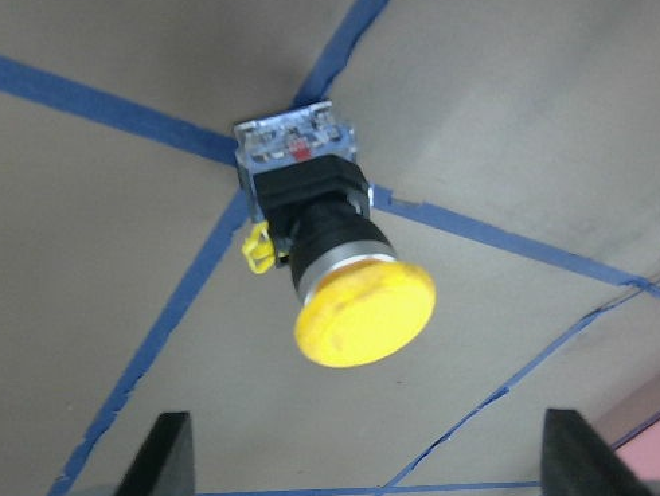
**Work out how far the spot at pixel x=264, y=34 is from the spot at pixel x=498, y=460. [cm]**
About 42.9 cm, straight-line.

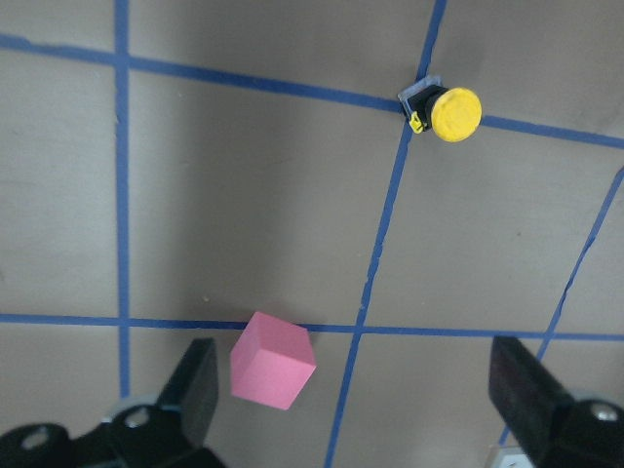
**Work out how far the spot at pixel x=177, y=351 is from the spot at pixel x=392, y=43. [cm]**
About 35.4 cm, straight-line.

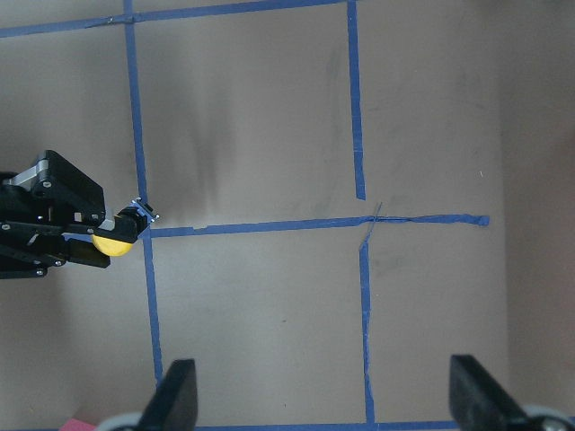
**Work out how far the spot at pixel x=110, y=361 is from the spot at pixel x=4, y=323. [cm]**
About 13.6 cm, straight-line.

